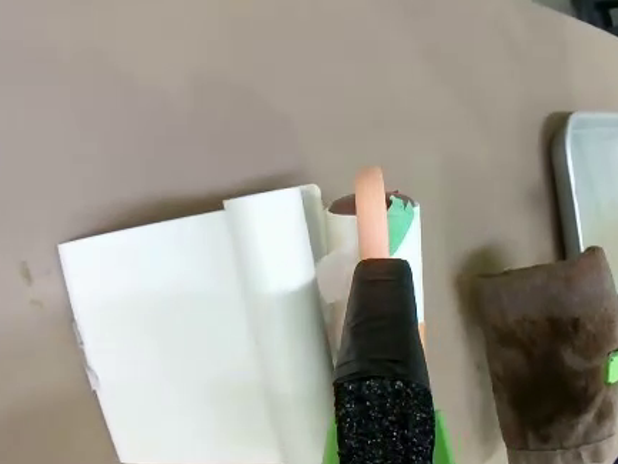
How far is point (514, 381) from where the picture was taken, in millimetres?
349

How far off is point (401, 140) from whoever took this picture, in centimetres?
33.6

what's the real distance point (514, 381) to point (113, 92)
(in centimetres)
32.3

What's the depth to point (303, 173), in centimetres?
28.7

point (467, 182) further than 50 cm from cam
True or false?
False.

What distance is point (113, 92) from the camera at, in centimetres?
22.3

